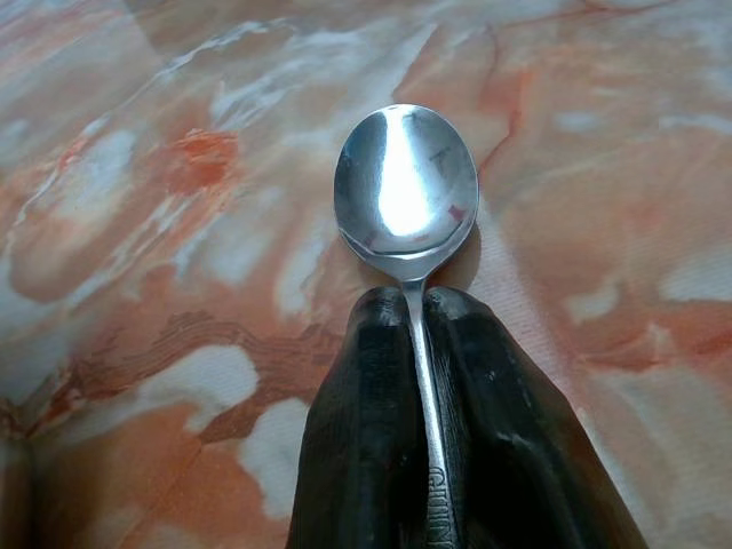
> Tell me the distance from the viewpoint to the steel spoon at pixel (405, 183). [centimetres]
12.9 centimetres
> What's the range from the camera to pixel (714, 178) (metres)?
0.126 metres
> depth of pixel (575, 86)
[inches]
6.4 inches
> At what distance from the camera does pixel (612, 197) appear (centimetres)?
13.1 centimetres
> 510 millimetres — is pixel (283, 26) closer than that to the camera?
yes
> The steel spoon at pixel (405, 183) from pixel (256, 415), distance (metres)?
0.075 metres
